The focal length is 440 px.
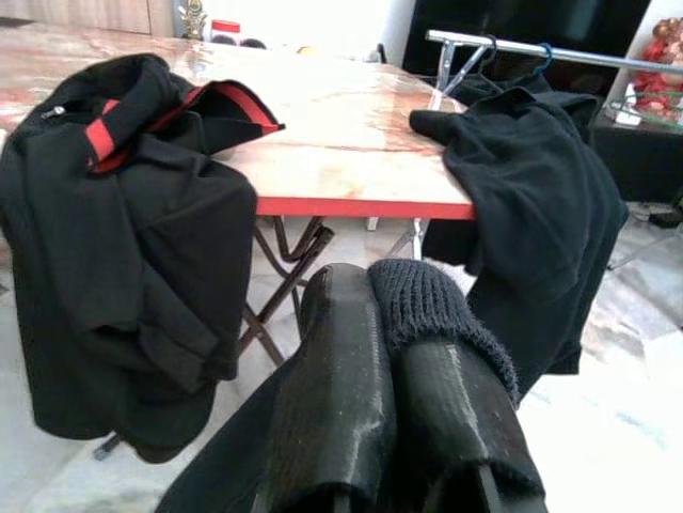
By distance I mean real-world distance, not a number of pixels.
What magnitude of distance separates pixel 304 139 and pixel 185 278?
23.2cm

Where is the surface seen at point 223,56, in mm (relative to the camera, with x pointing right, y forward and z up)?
(-250, 897, 415)

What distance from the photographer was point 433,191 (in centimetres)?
42.7

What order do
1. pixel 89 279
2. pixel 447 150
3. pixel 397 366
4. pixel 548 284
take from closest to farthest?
pixel 397 366 → pixel 89 279 → pixel 548 284 → pixel 447 150

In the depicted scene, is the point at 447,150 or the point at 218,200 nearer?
the point at 218,200

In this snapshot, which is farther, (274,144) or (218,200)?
(274,144)

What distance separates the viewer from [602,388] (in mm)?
1236

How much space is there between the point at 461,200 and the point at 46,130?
14.40 inches

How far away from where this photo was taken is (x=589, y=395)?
3.952 feet

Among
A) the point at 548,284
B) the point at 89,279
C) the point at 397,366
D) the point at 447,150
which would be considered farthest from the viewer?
the point at 447,150

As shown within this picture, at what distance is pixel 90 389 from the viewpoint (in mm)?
387

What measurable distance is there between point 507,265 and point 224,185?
279 millimetres

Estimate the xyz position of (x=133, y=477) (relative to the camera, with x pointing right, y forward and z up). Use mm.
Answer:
(-419, 857, -443)

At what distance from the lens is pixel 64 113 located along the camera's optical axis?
0.380m

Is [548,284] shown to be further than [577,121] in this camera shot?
No

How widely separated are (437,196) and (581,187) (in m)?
0.147

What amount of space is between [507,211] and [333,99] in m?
0.386

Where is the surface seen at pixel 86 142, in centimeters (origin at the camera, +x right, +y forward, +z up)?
(-18.9, 31.6, 8.3)

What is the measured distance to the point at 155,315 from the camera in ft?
1.125

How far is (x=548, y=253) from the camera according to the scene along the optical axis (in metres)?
0.415

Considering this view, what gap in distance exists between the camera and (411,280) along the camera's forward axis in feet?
0.252

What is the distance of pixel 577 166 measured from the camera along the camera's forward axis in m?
0.443

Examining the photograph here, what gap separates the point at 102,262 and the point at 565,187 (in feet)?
1.380
